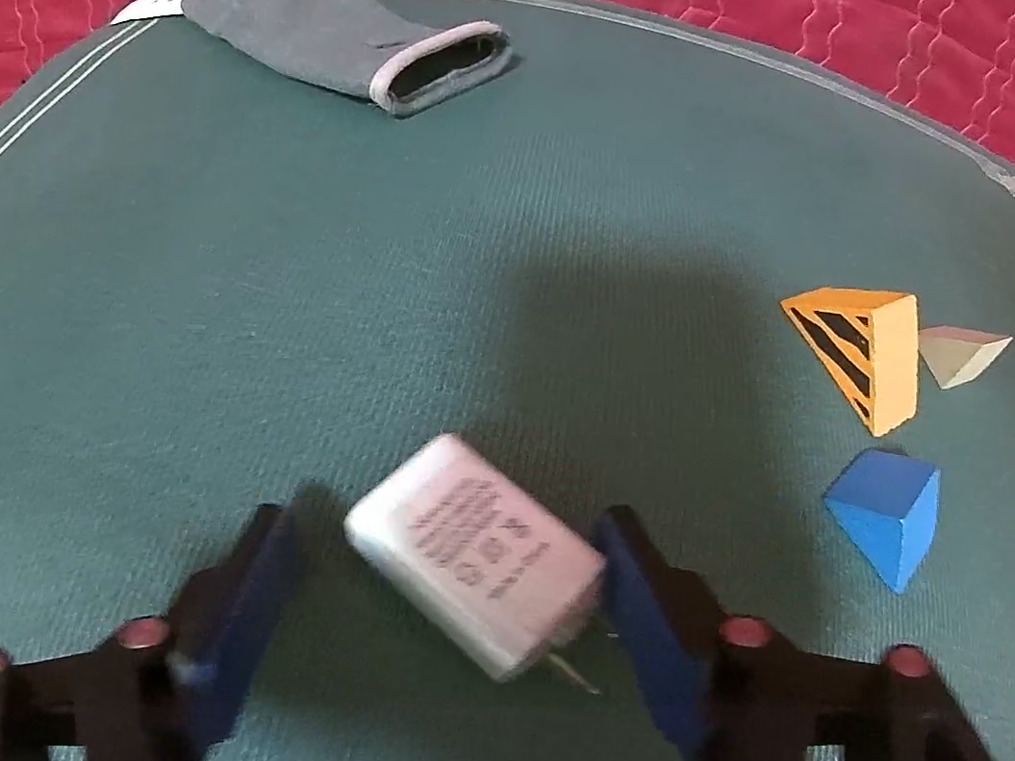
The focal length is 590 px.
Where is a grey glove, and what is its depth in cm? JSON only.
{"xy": [303, 19], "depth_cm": 25.2}
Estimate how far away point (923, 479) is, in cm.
12.1
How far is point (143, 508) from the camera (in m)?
0.12
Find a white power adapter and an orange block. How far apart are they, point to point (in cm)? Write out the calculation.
White power adapter: pixel (491, 567), depth ≈ 10.3 cm
Orange block: pixel (865, 341), depth ≈ 14.8 cm
Gap in the image plane ≈ 12.6 cm
Depth gap = 14.8 − 10.3 = 4.5 cm
Total distance = √(gap in the image plane² + depth gap²) = √(12.6² + 4.5²) = 13.4 cm
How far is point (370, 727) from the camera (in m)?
0.10
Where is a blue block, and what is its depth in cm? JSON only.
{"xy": [880, 497], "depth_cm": 12.5}
